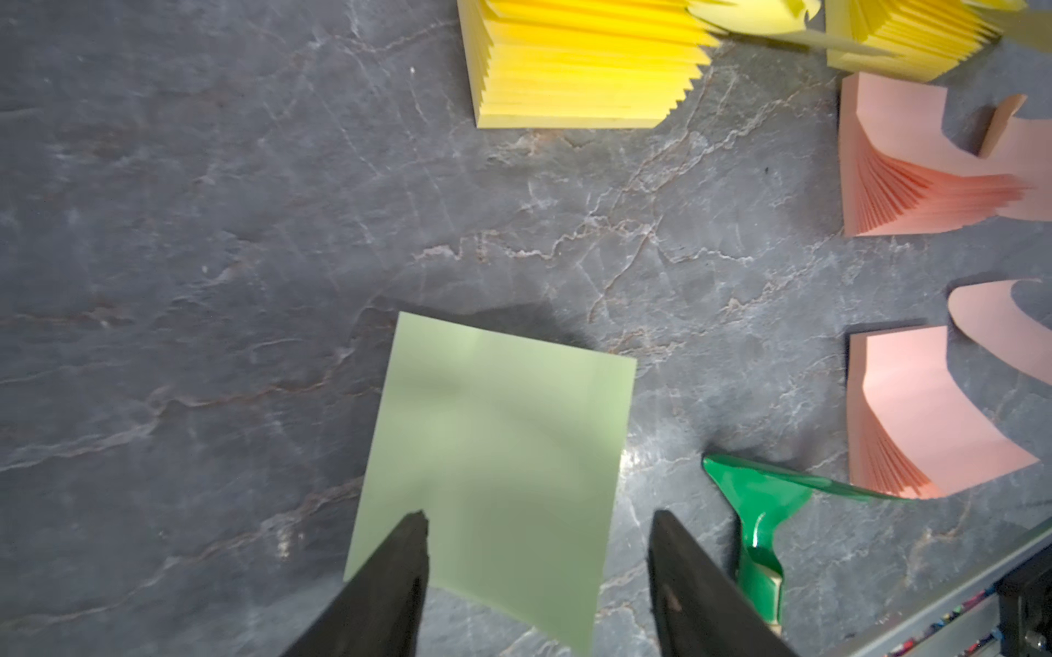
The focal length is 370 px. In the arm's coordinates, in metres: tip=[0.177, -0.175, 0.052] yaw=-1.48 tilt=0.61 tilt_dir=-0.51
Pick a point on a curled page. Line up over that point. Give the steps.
Curled page: at (926, 445)
Going straight down, the gripper lands at: (490, 477)
Offset right in the picture ≈ 0.209 m
Offset up in the picture ≈ -0.005 m (as if seen from straight overhead; perspective puts the point's pixel above the landing spot)
Picture right, in the arm's axes = (cos(yaw), sin(yaw)) = (cos(-1.48), sin(-1.48)) = (0.091, -0.996)
Picture up, in the arm's axes = (-sin(yaw), cos(yaw)) = (0.996, 0.091)
Move = offset right × picture right + offset up × picture up = 0.209 × (0.091, -0.996) + (-0.005) × (0.996, 0.091) = (0.014, -0.209) m
Target = tip + move = (0.177, -0.175) + (0.014, -0.209) = (0.191, -0.384) m
Distance to move = √(0.014² + (-0.209)²) = 0.209 m
Lined up before the move (within 0.02 m)? 0.209 ≥ 0.02, so no
